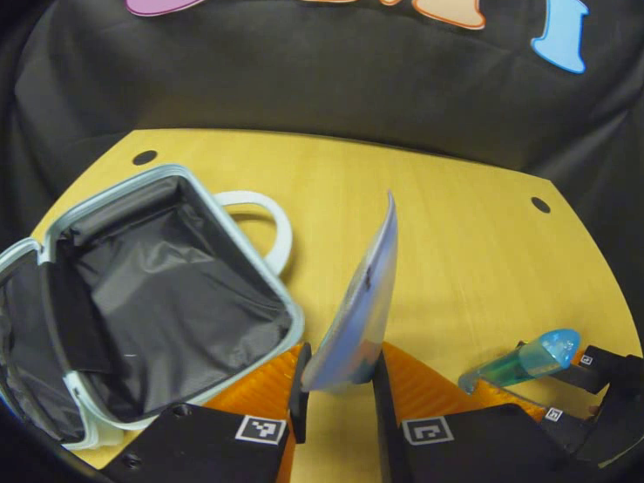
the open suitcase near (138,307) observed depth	248 millimeters
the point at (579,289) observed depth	313 millimeters
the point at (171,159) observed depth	475 millimeters
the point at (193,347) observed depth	236 millimeters
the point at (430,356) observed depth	252 millimeters
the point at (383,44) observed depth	361 millimeters
